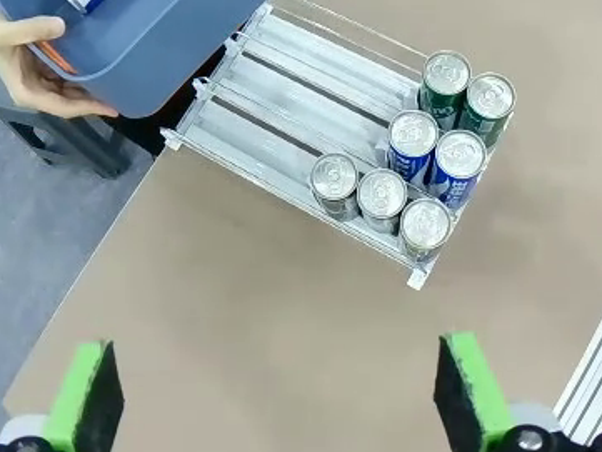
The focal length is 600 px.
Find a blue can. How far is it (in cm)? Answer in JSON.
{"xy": [461, 157], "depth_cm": 58.2}
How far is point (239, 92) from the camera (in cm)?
79.7
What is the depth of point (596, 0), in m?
0.756
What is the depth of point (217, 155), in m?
0.773
